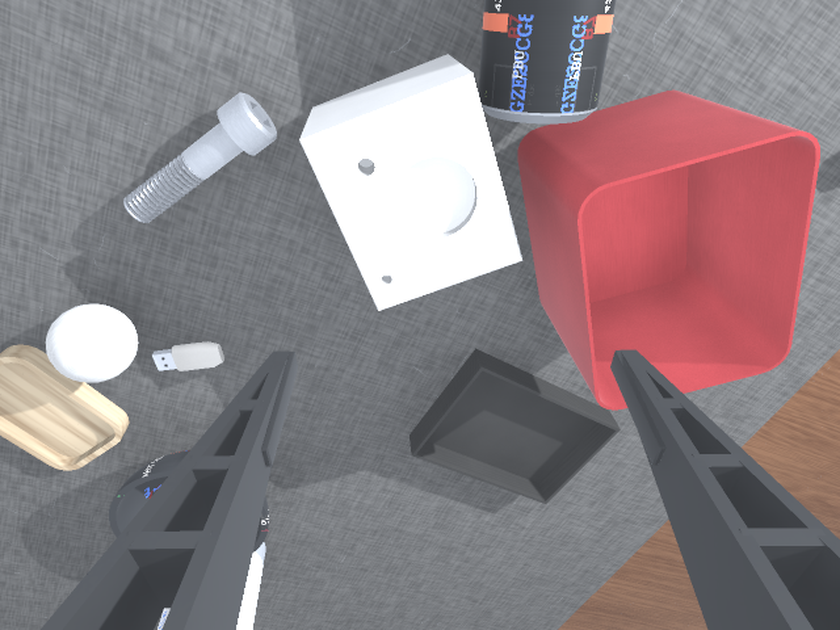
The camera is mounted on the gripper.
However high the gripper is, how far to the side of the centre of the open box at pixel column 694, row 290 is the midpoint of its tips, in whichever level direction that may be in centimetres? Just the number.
11.6

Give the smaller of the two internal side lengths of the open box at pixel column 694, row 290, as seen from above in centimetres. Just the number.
8.9

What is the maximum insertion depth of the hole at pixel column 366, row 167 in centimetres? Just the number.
1.2

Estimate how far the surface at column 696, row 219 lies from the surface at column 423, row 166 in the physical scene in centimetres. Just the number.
17.3

